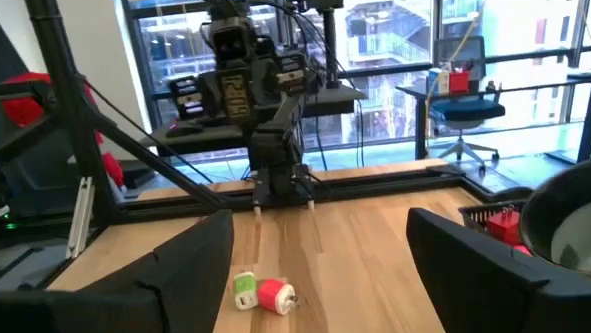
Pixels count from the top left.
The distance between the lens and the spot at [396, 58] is 350 cm.
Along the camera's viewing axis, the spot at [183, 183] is 63 cm out.
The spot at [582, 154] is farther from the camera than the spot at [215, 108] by 231 cm.
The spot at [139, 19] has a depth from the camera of 312 cm.
